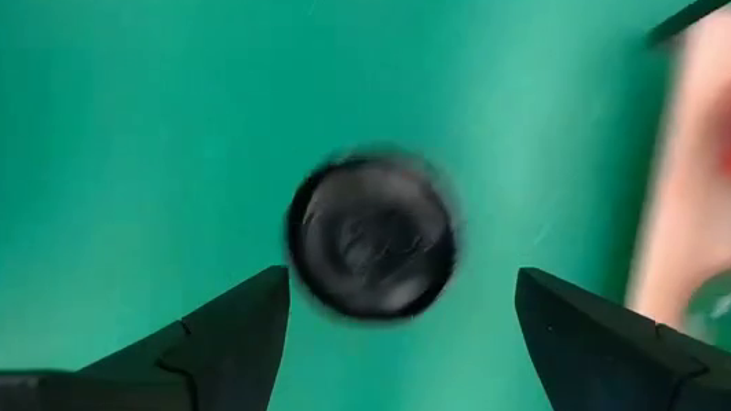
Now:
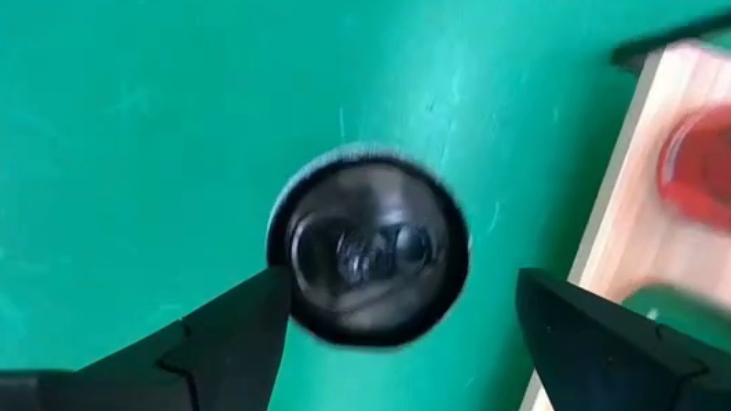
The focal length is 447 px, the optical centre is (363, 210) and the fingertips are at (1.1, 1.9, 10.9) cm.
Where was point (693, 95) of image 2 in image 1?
out of view
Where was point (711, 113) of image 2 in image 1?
out of view
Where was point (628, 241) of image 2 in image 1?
[695, 224]
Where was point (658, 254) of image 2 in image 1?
out of view
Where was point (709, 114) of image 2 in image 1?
out of view
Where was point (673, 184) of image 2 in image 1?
out of view
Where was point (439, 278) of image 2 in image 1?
[434, 262]
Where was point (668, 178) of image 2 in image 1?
[727, 151]
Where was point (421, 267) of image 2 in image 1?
[415, 253]
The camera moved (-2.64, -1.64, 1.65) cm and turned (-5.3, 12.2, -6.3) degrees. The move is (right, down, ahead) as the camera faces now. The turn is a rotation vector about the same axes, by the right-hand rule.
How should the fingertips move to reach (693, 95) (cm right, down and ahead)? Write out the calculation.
In image 1: out of view, so can't triangulate
Estimated depth ≈ 23.0 cm
Right of the camera ≈ 17.2 cm
Down from the camera ≈ -6.0 cm
Offset = (right, down, depth) − fingertips = (17.2, -6.0, 23.0) − (1.1, 1.9, 10.9) = (16.1, -7.9, 12.1) cm
Between the fingers? no
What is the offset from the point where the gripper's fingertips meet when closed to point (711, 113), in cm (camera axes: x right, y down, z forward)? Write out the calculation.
In image 1: out of view, so can't triangulate
Estimated depth ≈ 21.2 cm
Right of the camera ≈ 16.7 cm
Down from the camera ≈ -4.7 cm
Offset = (right, down, depth) − fingertips = (16.7, -4.7, 21.2) − (1.1, 1.9, 10.9) = (15.6, -6.6, 10.3) cm
Between the fingers? no
